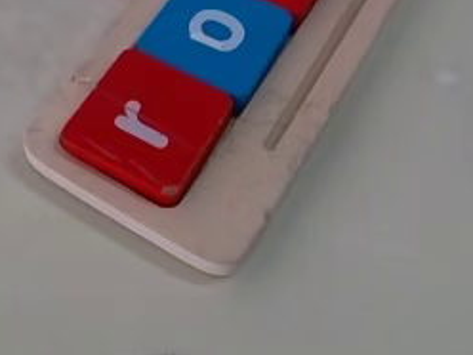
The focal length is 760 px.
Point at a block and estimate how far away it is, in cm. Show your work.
Pixel: (216, 31)
Edges: (169, 2), (270, 66)
Apparent size = √((270 − 169)² + (66 − 2)²) = 120 px
Actual size ≈ 3.2 cm
Depth = focal length × actual size ÷ apparent size = 760 × 3.2 ÷ 120 = 20.3 cm
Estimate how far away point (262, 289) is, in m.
0.165
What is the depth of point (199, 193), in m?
0.172
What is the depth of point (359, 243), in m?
0.172
